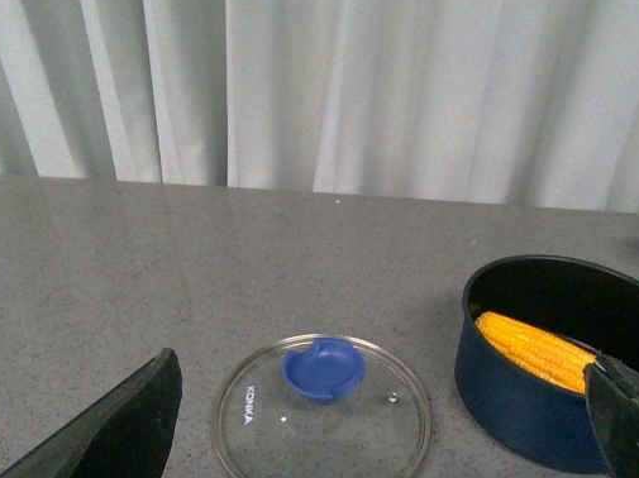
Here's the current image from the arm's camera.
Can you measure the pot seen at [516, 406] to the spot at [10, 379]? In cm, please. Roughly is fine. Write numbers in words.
Forty centimetres.
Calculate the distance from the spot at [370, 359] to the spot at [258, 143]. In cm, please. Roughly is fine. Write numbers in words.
Thirty-nine centimetres.
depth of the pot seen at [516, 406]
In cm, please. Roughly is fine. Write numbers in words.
Thirty-three centimetres.
